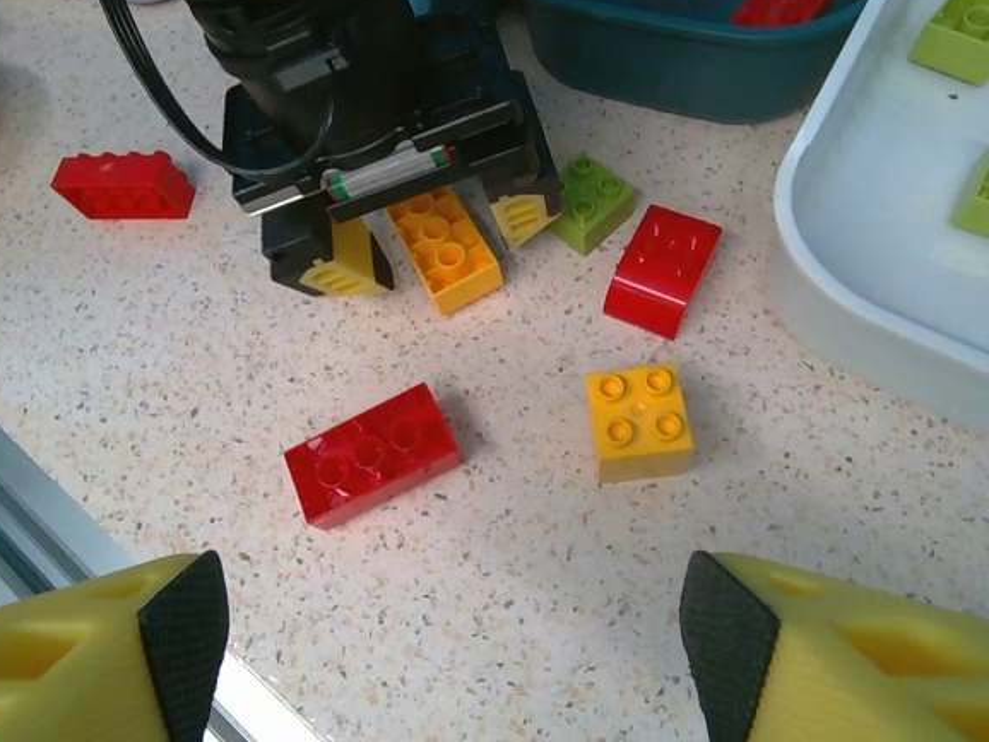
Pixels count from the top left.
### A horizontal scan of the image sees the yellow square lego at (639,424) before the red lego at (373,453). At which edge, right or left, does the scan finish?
Left.

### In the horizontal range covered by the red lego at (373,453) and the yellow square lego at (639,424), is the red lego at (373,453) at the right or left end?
Left.

